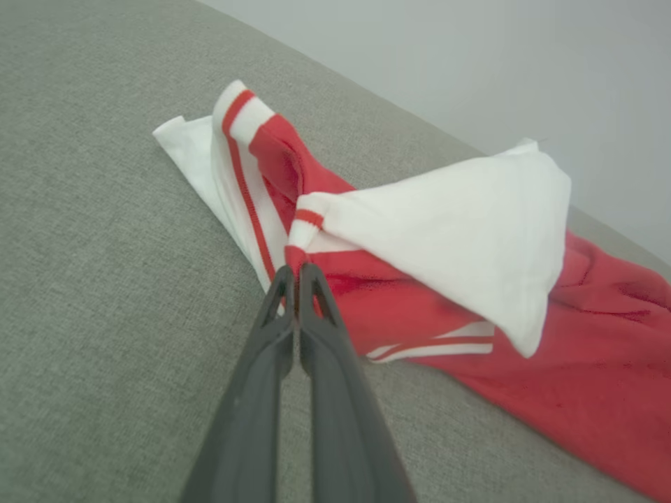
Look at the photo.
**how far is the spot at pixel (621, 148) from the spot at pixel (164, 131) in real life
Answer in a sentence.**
The direct distance between the spot at pixel (164, 131) and the spot at pixel (621, 148) works out to 63.2cm.

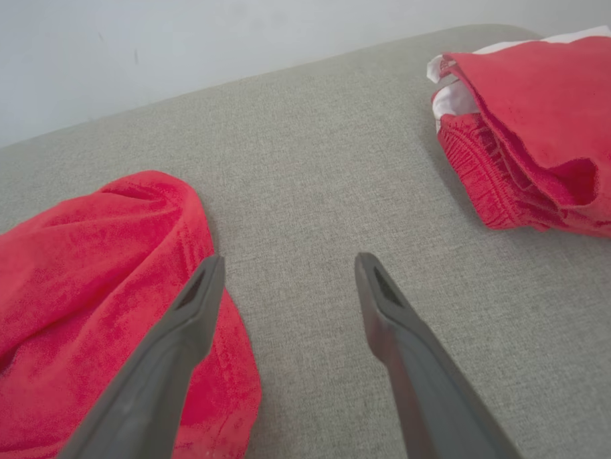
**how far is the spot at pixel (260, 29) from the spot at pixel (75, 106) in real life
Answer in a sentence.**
The direct distance between the spot at pixel (75, 106) and the spot at pixel (260, 29) works out to 31.7cm.

